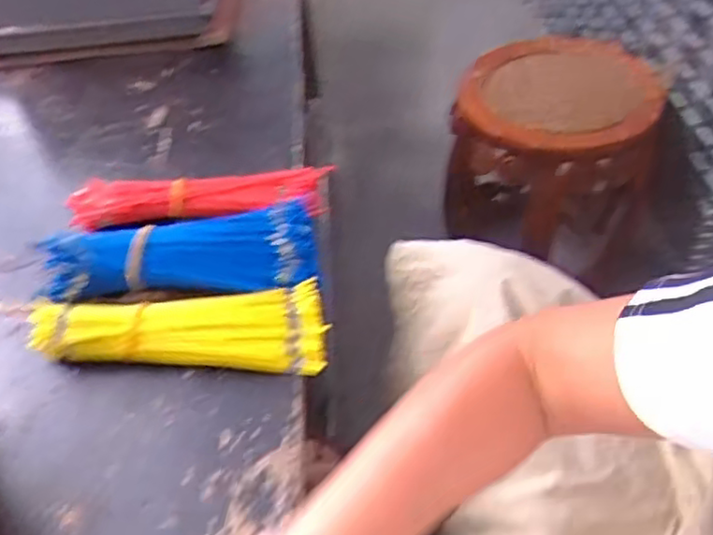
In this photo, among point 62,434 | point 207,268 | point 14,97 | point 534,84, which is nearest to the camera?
point 62,434

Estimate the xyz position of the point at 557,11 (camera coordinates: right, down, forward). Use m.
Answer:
(0.437, -0.558, 1.460)

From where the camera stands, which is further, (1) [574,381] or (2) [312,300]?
(2) [312,300]

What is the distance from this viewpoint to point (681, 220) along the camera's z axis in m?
1.076

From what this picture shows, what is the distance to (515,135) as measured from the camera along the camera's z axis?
102.3 centimetres

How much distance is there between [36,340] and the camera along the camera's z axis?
543 mm

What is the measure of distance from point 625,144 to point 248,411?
73.6 cm

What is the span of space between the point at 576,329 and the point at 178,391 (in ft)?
1.022

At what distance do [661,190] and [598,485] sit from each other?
70.8 cm

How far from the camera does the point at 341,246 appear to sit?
4.918 feet

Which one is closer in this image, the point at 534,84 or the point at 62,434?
the point at 62,434

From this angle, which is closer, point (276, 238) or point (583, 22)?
point (276, 238)

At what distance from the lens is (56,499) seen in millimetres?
491

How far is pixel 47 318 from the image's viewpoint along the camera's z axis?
21.55 inches

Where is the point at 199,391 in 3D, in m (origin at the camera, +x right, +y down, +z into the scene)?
(-0.124, 0.098, 0.529)

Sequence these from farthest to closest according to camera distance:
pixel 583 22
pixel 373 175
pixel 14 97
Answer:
pixel 373 175, pixel 583 22, pixel 14 97

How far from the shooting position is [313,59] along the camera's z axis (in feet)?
5.357

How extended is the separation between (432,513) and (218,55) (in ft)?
2.289

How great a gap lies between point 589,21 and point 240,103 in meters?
0.851

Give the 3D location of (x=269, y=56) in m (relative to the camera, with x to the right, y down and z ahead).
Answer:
(-0.115, -0.281, 0.891)

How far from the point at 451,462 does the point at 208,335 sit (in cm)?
24.6

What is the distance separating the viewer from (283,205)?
0.646 metres

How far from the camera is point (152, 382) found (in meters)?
0.536
